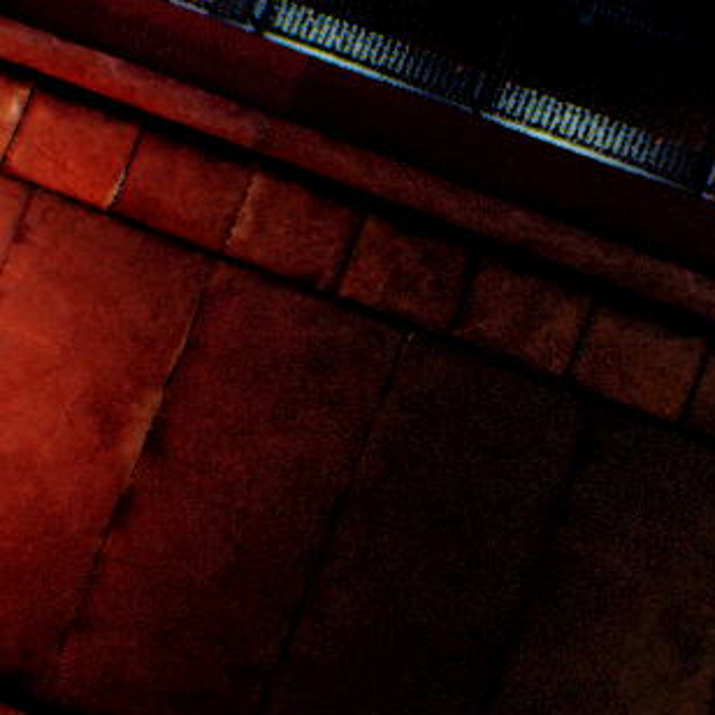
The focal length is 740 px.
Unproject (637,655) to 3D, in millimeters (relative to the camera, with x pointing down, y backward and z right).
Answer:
(2851, -6789, 2697)

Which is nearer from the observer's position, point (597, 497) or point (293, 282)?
point (597, 497)

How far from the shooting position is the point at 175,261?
772 centimetres

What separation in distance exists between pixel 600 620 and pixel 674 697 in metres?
0.99

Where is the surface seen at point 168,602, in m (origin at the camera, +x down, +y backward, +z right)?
(2.37, -7.43, -1.77)

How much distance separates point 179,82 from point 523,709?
717cm

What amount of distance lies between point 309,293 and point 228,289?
2.67ft

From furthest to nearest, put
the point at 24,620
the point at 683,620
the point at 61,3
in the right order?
the point at 61,3 → the point at 24,620 → the point at 683,620

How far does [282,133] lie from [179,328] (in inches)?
85.5

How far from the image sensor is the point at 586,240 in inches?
275

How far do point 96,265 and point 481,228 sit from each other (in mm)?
3860

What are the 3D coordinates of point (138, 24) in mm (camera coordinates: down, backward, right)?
(-3487, -8165, -2229)

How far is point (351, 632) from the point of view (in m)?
7.16

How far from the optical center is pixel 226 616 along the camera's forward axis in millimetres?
7345

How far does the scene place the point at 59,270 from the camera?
7859 millimetres

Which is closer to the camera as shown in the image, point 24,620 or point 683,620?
point 683,620

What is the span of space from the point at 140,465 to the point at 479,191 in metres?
4.35

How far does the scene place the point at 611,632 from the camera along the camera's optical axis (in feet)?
22.5

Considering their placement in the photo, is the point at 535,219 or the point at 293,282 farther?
the point at 293,282

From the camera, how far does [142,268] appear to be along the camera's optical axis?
7.75m

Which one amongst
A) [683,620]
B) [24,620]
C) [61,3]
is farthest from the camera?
[61,3]

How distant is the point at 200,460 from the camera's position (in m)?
7.52

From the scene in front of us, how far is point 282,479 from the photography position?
7386mm
